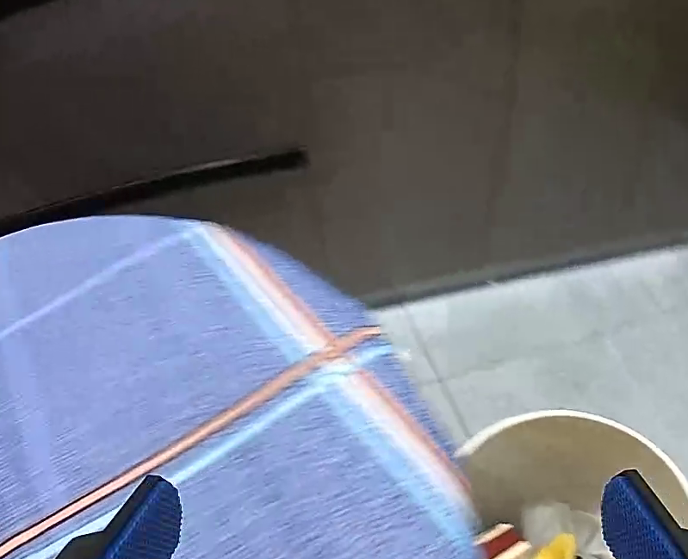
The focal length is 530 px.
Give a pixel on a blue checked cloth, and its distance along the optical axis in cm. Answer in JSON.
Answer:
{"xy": [108, 432], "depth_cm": 24.3}

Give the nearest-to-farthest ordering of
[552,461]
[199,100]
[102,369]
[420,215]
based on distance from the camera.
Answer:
1. [102,369]
2. [552,461]
3. [199,100]
4. [420,215]

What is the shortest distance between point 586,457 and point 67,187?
2.539ft

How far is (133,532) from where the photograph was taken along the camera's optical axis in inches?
3.49

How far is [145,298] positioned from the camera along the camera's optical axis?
314 millimetres

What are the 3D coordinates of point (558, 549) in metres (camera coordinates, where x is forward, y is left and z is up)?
(0.358, -0.170, -0.214)

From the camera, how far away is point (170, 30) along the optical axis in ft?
2.07

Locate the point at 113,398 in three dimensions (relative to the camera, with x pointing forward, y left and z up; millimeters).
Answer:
(259, 125, -60)

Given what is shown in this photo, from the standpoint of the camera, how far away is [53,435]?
0.793 ft

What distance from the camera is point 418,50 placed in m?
0.74

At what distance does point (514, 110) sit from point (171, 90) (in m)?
0.56

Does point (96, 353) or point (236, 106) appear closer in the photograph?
point (96, 353)

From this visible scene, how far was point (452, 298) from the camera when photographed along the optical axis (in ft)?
3.68

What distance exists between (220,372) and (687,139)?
1146 millimetres

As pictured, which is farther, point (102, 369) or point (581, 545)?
point (581, 545)

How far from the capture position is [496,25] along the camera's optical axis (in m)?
0.73

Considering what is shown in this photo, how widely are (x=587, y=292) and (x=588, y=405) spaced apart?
322mm

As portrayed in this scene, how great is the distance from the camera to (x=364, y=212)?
3.016 ft
